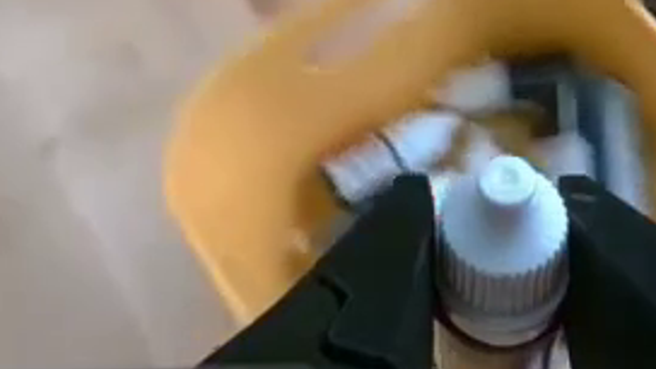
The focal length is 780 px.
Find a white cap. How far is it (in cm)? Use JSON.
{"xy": [500, 213], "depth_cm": 8.7}
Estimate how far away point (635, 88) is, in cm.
24.6
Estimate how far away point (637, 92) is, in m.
0.25
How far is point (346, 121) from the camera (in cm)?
24.8
